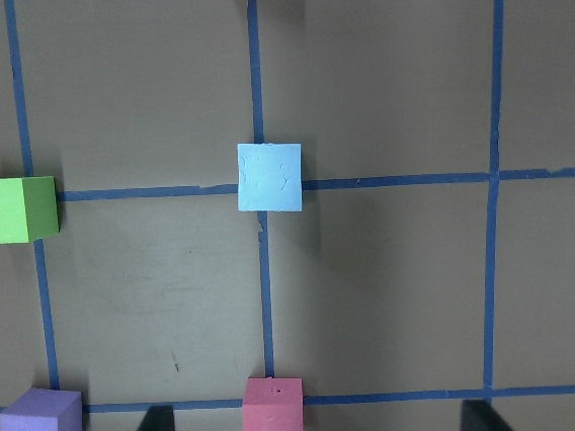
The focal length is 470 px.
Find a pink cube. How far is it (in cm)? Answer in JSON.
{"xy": [273, 418], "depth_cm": 47.7}
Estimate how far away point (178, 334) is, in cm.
51.8
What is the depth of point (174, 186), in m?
0.493
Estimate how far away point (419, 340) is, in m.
0.514
